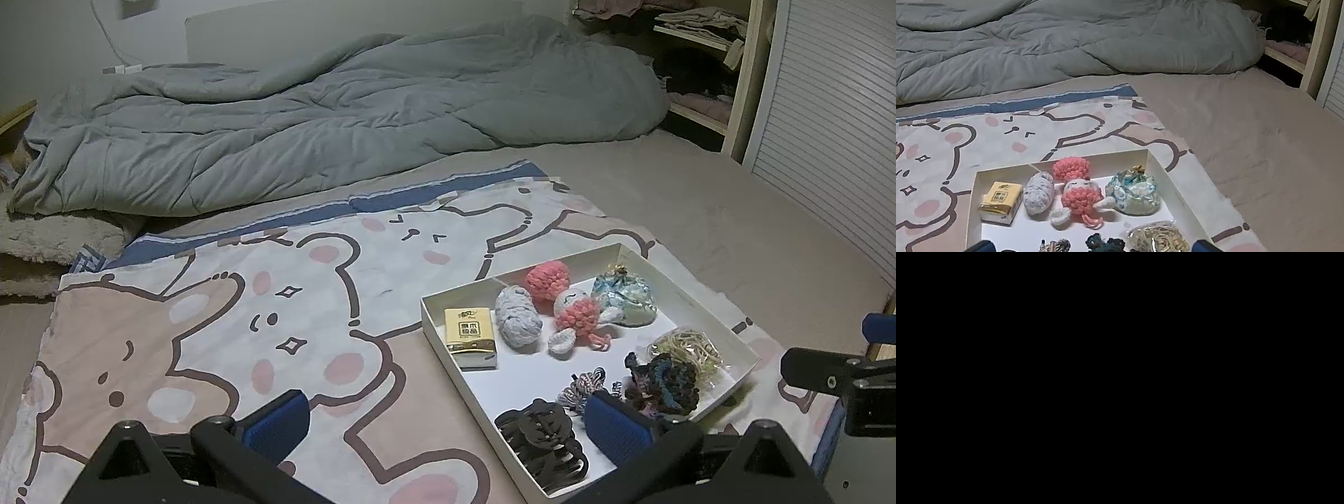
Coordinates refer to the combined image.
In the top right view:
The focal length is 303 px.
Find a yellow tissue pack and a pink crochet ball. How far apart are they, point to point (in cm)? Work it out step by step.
Yellow tissue pack: pixel (1001, 203), depth ≈ 46.8 cm
Pink crochet ball: pixel (1071, 168), depth ≈ 49.8 cm
Gap in the image plane ≈ 12.5 cm
Depth gap = 49.8 - 46.8 = 3.0 cm
Distance = √(gap in the image plane² + depth gap²) = √(12.5² + 3.0²) = 12.9 cm
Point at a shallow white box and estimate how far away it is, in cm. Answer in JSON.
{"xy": [972, 207], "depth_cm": 43.8}
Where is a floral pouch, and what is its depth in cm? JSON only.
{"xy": [1133, 196], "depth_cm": 48.5}
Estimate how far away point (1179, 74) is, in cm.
103.0
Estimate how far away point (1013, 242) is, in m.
0.438
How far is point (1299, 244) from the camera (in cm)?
43.8
